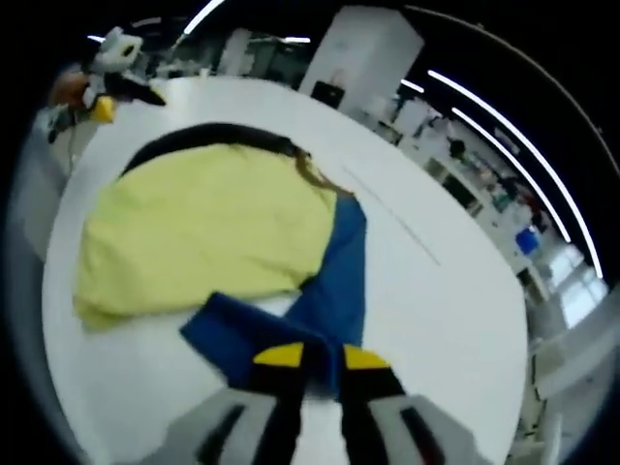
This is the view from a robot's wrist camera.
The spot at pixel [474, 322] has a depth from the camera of 27 centimeters.
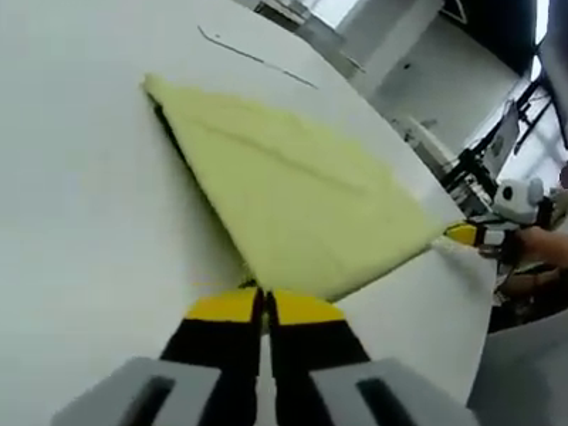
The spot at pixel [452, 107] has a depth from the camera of 428 centimeters.
